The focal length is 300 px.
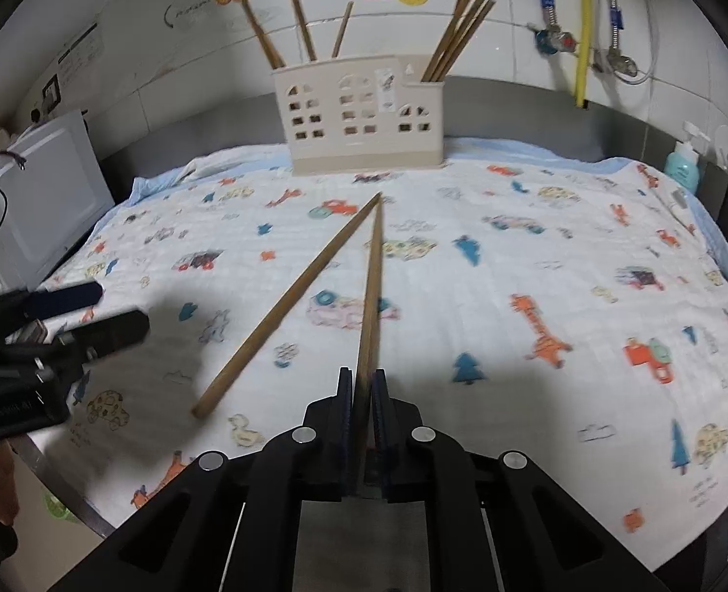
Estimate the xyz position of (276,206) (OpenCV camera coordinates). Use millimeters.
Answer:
(-90, -93, 290)

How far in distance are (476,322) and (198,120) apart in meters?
0.515

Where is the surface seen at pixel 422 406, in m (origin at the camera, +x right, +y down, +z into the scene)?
(0.026, 0.049, 0.126)

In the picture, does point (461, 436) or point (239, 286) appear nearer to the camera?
point (461, 436)

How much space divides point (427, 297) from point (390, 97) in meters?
0.239

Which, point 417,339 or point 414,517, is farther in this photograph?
point 417,339

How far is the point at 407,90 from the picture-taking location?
0.266m

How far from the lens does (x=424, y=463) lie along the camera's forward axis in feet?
0.225

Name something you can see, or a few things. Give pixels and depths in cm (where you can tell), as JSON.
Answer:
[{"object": "white appliance", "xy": [33, 206]}, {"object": "cream utensil holder", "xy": [359, 118], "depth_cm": 29.4}, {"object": "printed cloth", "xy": [577, 244], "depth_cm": 20.2}, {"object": "teal bottle", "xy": [681, 162]}]

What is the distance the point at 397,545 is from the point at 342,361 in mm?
93

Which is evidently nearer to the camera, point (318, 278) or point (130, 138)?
point (318, 278)

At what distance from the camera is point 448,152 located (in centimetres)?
36.8

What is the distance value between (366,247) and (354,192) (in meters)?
0.103

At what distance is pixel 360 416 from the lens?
4.64 inches

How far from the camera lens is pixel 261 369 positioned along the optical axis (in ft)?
0.489

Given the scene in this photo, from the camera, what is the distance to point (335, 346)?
0.512 feet

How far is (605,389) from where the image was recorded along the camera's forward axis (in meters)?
0.113

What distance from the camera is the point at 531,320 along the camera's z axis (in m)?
0.154
